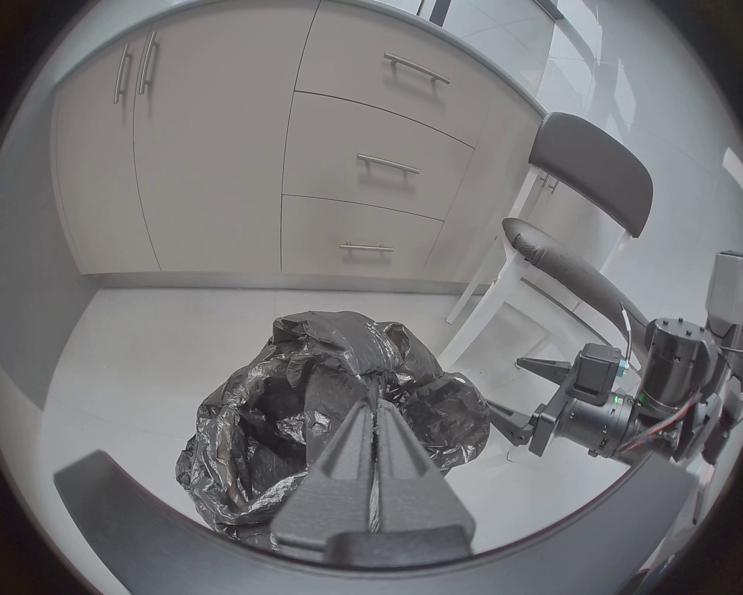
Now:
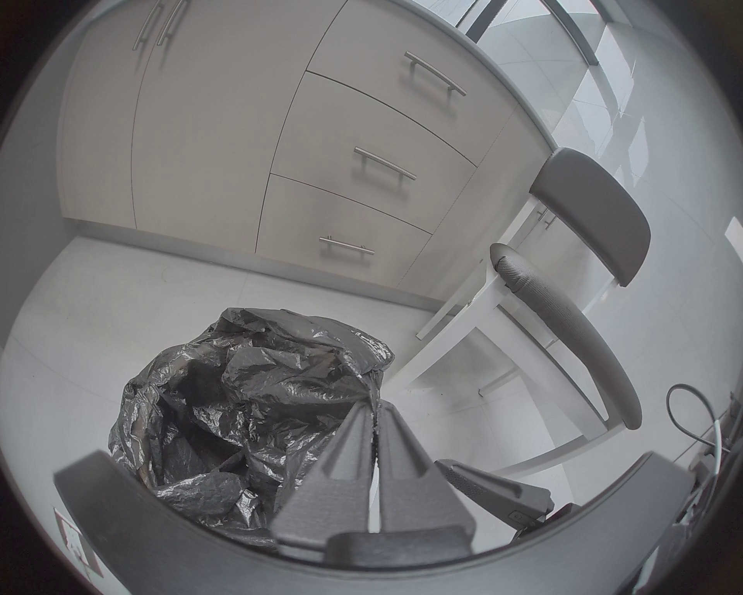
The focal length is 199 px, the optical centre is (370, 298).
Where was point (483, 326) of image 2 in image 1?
[512, 300]
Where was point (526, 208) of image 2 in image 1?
[528, 179]
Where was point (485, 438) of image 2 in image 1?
[529, 408]
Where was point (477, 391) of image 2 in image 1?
[514, 364]
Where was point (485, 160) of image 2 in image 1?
[481, 140]
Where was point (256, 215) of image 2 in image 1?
[276, 236]
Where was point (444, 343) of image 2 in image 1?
[478, 322]
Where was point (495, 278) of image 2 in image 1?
[514, 254]
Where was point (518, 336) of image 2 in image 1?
[544, 303]
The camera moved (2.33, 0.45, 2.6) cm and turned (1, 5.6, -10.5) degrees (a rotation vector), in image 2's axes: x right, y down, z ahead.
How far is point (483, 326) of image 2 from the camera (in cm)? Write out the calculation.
In image 1: (512, 300)
Lens distortion: too large to triangulate
Depth by eye ≈ 23.9 cm
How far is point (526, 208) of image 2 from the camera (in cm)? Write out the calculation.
In image 1: (528, 179)
Lens distortion: too large to triangulate
Depth by eye ≈ 41.7 cm
